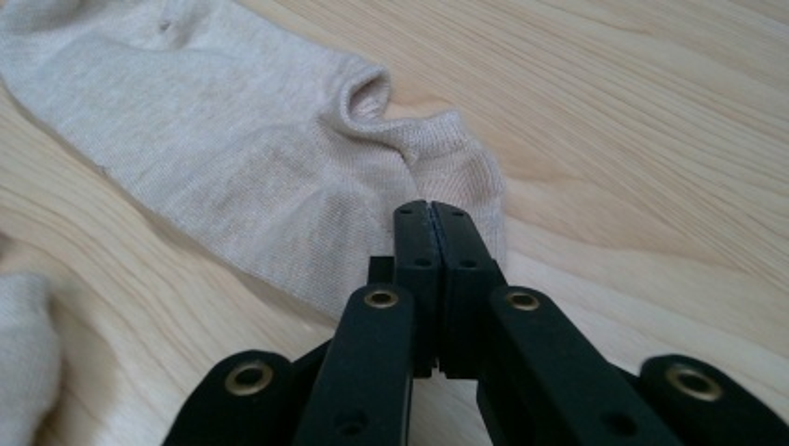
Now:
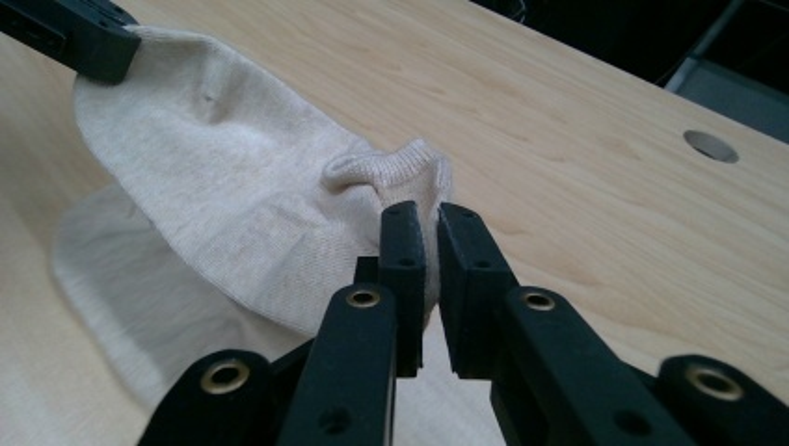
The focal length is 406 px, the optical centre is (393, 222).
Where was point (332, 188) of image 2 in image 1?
moved
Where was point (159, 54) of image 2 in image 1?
out of view
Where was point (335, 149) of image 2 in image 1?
moved
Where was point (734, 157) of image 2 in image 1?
out of view
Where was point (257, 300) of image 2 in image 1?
moved
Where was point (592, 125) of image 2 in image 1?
out of view
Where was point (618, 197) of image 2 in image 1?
[614, 25]
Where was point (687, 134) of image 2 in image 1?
out of view
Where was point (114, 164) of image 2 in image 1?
moved
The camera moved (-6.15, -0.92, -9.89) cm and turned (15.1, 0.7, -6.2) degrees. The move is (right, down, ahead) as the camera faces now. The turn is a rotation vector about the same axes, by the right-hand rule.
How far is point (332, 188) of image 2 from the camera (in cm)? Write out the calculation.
Same point in image 1: it moved, so can't triangulate
Depth by eye ≈ 12.2 cm
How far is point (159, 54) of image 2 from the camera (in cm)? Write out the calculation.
Same point in image 1: out of view, so can't triangulate
Depth by eye ≈ 14.9 cm
